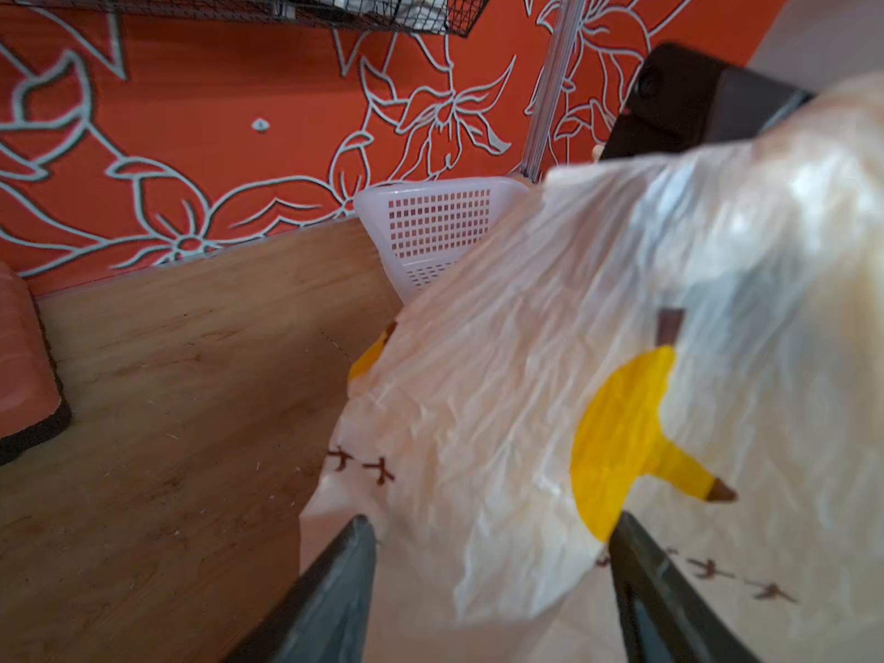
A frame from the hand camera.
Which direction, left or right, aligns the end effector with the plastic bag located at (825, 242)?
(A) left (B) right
B

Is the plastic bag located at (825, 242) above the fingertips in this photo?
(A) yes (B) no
A

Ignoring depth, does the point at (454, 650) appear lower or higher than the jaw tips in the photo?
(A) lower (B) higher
A

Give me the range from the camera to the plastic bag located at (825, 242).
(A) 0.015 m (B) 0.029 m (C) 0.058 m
C

